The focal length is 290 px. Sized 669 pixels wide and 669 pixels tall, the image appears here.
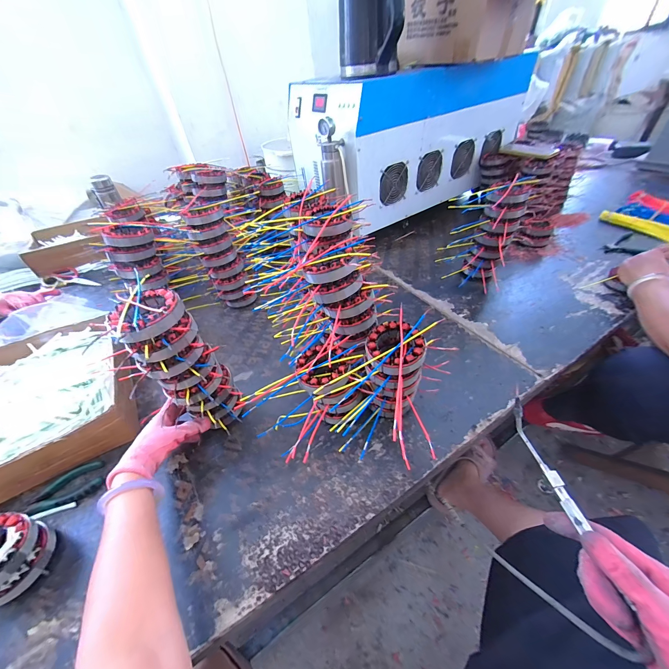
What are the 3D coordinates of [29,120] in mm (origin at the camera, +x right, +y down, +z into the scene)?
(-1360, -956, 1295)

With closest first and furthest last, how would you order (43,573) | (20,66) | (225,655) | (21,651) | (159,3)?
(21,651)
(43,573)
(225,655)
(159,3)
(20,66)

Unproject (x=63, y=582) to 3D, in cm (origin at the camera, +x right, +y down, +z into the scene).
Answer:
(-35.6, 32.5, 38.1)

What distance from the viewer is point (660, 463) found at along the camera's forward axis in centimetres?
86.5

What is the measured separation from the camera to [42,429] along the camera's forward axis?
45.1cm

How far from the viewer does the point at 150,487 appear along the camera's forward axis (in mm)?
377

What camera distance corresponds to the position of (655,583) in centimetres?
22.7

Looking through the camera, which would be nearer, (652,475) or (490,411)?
(490,411)

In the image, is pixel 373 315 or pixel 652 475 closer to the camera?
pixel 373 315

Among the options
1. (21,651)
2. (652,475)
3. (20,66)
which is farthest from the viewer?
(20,66)

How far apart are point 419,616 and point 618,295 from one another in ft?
2.990

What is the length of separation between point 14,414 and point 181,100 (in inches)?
51.56

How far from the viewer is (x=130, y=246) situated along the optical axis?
1.889 ft

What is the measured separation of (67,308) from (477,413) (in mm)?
888

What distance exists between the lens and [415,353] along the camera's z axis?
1.357ft

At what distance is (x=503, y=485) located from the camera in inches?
35.50

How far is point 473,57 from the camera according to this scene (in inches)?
28.20

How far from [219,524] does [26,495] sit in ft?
1.050

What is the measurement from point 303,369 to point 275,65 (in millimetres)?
1503

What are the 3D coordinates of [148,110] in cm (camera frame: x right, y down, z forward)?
(-94.7, -113.9, 147.8)

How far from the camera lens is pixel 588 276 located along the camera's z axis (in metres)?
0.732

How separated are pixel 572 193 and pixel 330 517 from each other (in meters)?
1.308

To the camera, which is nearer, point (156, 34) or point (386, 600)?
point (386, 600)
